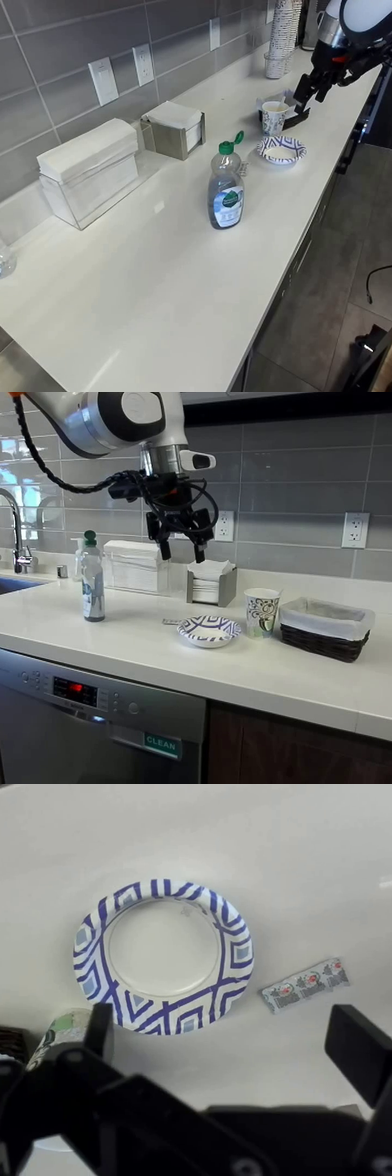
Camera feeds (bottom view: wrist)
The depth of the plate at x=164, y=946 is 14.1 inches.
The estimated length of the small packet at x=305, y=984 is 3.0 inches.
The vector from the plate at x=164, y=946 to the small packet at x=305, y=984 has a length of 5.4 inches.
